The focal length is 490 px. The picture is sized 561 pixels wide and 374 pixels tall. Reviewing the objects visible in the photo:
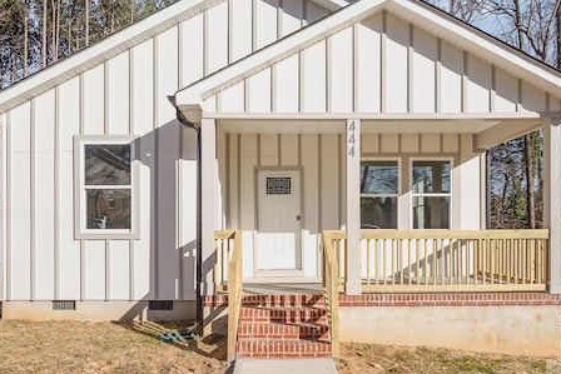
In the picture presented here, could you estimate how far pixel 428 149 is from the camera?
29.5 ft

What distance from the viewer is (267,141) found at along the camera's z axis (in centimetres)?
888

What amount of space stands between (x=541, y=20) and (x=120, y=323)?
14460 mm

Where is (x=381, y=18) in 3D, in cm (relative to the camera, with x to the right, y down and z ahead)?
(140, -236, 668)

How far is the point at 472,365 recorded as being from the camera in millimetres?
6192

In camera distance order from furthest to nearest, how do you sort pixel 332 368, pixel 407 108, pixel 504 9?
pixel 504 9 > pixel 407 108 > pixel 332 368

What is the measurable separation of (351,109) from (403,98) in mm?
748

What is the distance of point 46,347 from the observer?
653 cm

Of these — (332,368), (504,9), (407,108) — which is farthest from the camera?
(504,9)

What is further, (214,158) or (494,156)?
(494,156)

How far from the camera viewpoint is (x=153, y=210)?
793cm

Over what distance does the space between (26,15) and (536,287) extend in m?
26.1

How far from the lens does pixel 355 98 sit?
6.65 metres

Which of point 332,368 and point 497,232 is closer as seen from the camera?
point 332,368

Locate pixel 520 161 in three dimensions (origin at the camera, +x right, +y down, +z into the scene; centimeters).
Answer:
(831, -88, 1692)

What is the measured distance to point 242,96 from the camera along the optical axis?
6.56 m

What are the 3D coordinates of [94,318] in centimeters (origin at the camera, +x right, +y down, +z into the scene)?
(-301, 212, 792)

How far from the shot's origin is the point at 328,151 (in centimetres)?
891

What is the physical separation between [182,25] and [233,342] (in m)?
5.22

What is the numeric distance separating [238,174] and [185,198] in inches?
50.4

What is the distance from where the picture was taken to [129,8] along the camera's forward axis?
2559cm

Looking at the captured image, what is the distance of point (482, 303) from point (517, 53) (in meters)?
3.43

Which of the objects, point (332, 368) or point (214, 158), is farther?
point (214, 158)
